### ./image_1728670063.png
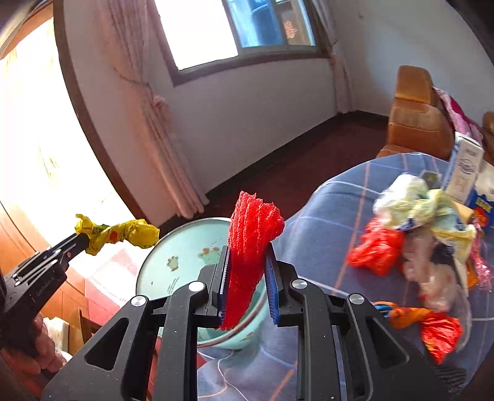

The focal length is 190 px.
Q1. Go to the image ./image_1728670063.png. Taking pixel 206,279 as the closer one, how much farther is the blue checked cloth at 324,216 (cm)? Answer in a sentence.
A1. Along the optical axis, the blue checked cloth at 324,216 is offset behind pixel 206,279 by 17.3 centimeters.

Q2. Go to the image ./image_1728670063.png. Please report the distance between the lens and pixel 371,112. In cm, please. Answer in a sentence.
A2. Seen from the camera, pixel 371,112 lies at a depth of 188.9 centimeters.

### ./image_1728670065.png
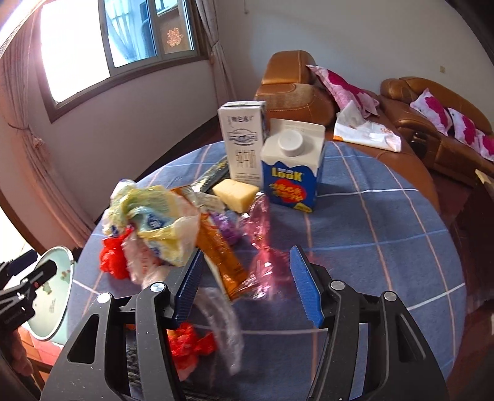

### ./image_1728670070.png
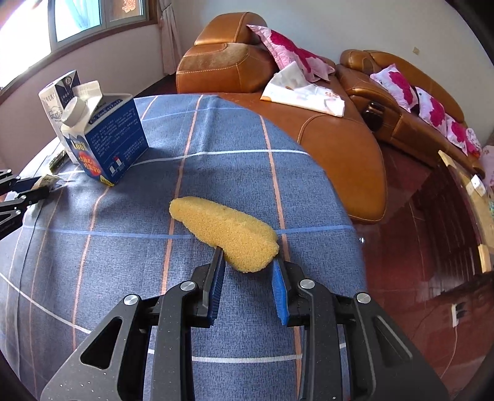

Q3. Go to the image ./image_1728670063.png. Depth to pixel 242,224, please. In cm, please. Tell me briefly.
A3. The distance between the lens and pixel 242,224 is 11.2 centimeters.

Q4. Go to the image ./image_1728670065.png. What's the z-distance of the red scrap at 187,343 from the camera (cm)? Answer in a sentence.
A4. The picture puts the red scrap at 187,343 at a depth of 11.7 centimeters.

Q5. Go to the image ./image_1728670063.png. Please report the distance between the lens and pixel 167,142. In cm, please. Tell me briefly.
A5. The camera is separated from pixel 167,142 by 88.6 centimeters.

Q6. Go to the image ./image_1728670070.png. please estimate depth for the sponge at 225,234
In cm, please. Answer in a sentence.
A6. The picture puts the sponge at 225,234 at a depth of 11.3 centimeters.

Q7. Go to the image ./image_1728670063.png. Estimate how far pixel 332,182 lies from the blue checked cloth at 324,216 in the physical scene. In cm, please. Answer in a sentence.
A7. The blue checked cloth at 324,216 and pixel 332,182 sit about 8.2 centimeters from each other.

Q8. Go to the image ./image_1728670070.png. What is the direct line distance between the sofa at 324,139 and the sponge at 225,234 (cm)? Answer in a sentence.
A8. Measured in 3D, the distance from the sofa at 324,139 to the sponge at 225,234 is 62.1 centimeters.

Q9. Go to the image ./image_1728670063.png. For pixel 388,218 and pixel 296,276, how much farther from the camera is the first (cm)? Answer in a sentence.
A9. Subtracting the depth of pixel 296,276 from that of pixel 388,218 gives 7.6 centimeters.

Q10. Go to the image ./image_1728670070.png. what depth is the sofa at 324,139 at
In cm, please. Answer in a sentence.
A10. Along the camera's viewing axis, the sofa at 324,139 is 60.5 centimeters out.

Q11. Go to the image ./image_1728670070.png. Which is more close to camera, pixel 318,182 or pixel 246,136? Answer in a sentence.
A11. Between pixel 318,182 and pixel 246,136, the one that comes first in depth is pixel 318,182.

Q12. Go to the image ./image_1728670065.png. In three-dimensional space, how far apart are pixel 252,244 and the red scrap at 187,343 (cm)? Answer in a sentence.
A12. The Euclidean distance from pixel 252,244 to the red scrap at 187,343 measures 13.4 centimeters.

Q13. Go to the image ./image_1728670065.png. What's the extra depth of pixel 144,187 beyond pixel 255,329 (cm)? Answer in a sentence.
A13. The distance from the camera to pixel 144,187 exceeds that to pixel 255,329 by 17.7 centimeters.

